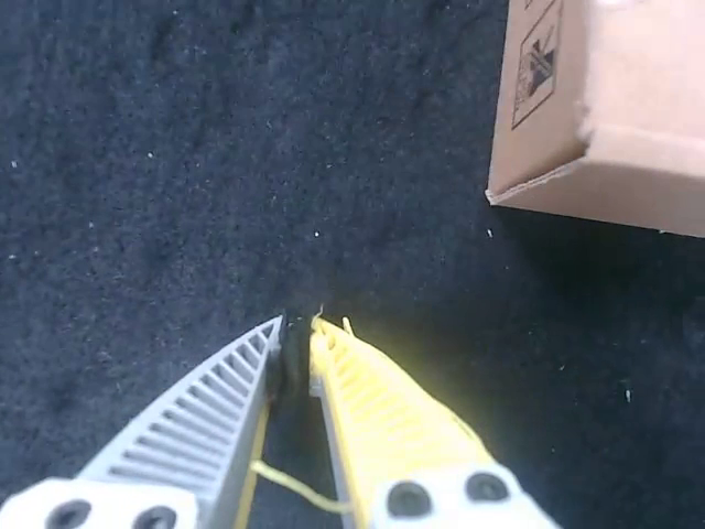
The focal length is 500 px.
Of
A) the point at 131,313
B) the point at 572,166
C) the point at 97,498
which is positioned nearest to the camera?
the point at 97,498

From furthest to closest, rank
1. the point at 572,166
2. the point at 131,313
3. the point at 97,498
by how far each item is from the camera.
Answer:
the point at 131,313 → the point at 572,166 → the point at 97,498

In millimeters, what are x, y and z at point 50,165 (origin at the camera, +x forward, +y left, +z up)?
(137, 79, 25)

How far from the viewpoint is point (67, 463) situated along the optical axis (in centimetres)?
13.2

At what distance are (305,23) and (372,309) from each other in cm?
8.2

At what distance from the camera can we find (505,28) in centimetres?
14.4

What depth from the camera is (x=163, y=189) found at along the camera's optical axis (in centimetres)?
13.8

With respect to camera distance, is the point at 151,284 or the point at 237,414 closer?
the point at 237,414

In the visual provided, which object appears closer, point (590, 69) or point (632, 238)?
point (590, 69)

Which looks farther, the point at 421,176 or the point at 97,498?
the point at 421,176

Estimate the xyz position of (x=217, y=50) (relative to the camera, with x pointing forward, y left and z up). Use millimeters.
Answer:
(141, 34, 58)

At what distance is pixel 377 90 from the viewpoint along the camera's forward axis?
5.58 inches

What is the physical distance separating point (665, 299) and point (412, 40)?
0.102 metres

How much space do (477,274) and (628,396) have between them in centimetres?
5.3

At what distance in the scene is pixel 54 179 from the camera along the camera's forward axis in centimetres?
13.7

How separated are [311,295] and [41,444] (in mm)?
81

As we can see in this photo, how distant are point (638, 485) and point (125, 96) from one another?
0.580ft

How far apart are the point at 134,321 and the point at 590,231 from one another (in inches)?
5.05

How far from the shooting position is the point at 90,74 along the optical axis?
138 millimetres

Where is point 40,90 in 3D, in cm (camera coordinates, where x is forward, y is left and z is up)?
(13.7, 8.2, 4.6)

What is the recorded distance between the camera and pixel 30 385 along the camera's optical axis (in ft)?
0.437

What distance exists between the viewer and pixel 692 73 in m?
0.088

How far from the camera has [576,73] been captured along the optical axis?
0.302 ft
